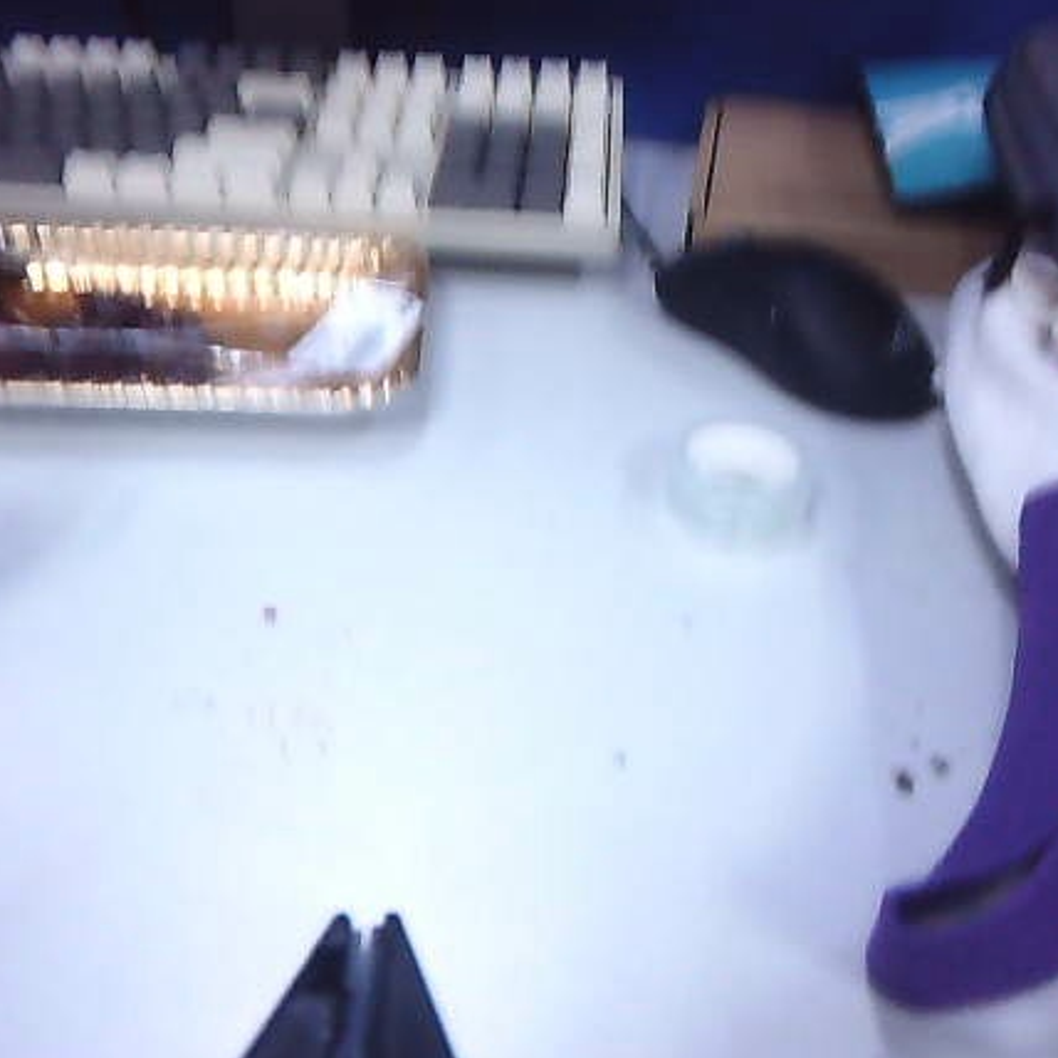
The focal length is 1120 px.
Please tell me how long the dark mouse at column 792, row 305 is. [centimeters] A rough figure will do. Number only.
11
